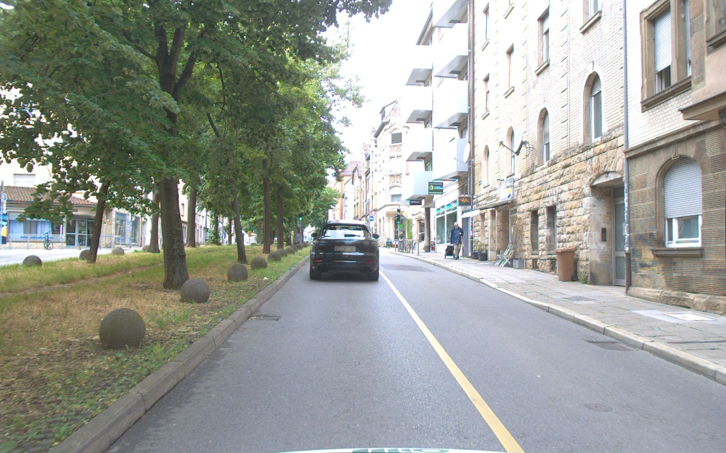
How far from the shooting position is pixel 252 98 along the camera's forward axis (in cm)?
1331

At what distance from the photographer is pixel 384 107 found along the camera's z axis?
251ft

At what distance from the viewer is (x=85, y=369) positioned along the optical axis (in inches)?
225

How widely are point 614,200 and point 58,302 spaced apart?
13845 millimetres

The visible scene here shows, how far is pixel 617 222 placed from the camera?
16.3 meters

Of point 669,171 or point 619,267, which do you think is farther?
point 619,267

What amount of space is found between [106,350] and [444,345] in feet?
13.5

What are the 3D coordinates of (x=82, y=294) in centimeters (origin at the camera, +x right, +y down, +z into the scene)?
(-516, 123, 1100)

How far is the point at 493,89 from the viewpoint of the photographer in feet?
91.8

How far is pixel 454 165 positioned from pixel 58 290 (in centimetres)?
2254

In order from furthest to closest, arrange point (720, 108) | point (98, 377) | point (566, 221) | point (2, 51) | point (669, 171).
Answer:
point (566, 221) → point (669, 171) → point (720, 108) → point (2, 51) → point (98, 377)

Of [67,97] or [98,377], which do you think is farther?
[67,97]

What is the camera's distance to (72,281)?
13882 millimetres

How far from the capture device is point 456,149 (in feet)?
103

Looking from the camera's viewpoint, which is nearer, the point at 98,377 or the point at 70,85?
the point at 98,377

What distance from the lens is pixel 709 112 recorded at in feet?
32.0

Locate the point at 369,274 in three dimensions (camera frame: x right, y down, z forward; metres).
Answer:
(0.02, 1.34, 16.68)

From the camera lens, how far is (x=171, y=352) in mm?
6442

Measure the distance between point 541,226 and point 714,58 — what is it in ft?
37.6

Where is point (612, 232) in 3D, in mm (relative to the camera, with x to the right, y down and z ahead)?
(6516, 239, 16311)

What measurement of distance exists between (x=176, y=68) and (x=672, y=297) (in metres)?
11.0

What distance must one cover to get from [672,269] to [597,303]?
1660mm

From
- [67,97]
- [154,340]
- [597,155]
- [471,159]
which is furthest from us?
[471,159]
